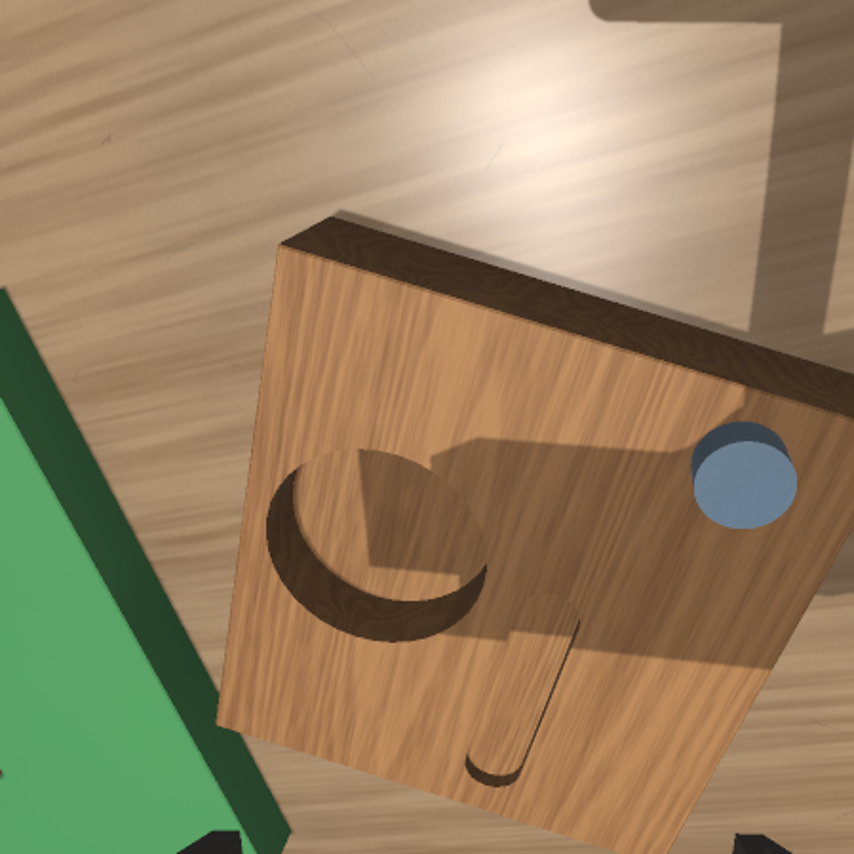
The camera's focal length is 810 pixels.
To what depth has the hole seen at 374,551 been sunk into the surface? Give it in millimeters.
17
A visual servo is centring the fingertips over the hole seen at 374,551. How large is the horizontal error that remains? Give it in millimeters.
38
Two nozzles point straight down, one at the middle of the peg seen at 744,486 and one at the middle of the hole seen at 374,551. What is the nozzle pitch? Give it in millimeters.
84
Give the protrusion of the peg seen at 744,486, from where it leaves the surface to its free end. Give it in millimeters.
9
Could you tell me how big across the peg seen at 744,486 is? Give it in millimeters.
19
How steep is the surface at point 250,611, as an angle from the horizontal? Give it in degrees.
0
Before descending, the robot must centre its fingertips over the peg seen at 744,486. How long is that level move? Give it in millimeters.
53
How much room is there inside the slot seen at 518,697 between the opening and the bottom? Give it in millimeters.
4
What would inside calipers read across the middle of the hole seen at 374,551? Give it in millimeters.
53
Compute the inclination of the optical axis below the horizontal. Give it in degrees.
62
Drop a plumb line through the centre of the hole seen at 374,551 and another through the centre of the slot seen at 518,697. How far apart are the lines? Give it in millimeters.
52
